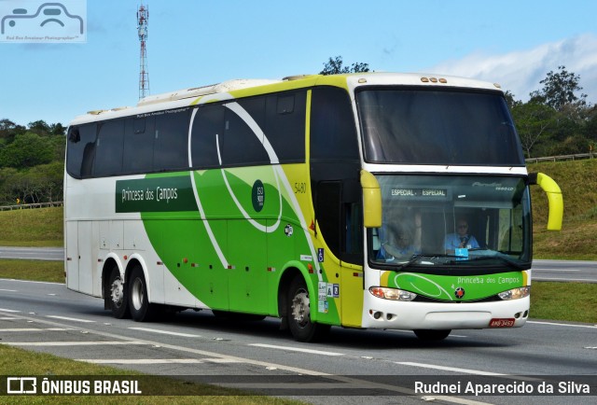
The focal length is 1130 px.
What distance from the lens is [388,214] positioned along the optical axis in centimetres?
1614

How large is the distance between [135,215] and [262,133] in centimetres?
540

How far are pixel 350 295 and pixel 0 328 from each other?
262 inches

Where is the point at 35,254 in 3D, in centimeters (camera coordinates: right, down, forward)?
(-1444, 285, 6222)

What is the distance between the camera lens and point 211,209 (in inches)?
812

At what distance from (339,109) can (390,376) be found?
529 centimetres

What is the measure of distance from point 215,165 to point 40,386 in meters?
9.32

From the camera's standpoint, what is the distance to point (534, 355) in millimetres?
15555

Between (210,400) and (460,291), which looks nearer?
(210,400)

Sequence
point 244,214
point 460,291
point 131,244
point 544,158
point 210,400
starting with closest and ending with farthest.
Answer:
point 210,400 → point 460,291 → point 244,214 → point 131,244 → point 544,158

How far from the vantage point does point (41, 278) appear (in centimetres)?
4456

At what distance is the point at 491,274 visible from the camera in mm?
16516

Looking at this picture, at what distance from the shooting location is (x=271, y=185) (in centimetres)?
1855

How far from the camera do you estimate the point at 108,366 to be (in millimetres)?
13711

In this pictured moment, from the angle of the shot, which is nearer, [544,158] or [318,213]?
[318,213]

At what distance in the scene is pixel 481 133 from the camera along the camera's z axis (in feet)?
55.8

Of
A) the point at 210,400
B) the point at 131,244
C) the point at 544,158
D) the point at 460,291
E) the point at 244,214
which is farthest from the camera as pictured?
the point at 544,158

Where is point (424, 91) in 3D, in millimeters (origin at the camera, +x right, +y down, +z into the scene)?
(1908, -1668, 17078)

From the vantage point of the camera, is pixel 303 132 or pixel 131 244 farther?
pixel 131 244

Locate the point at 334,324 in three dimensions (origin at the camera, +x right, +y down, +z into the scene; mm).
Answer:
(535, 1812, 16844)

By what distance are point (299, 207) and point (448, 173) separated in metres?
2.62

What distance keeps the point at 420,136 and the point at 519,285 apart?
2.65 metres

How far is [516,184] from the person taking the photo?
1688cm
